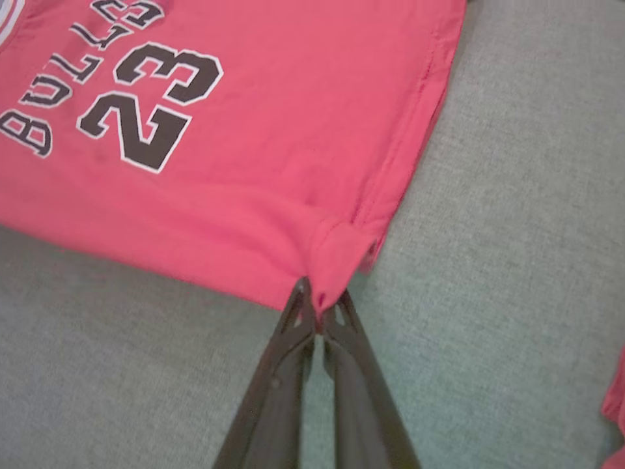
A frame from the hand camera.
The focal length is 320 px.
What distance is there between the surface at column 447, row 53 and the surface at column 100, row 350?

269 mm or so.

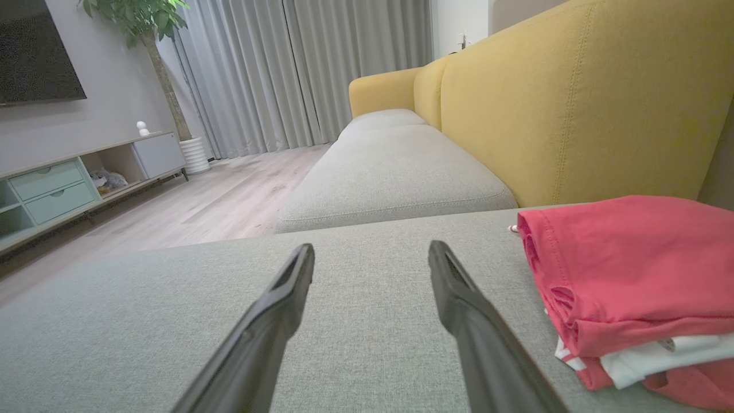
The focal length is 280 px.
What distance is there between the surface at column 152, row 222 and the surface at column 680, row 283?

2306 mm or so.

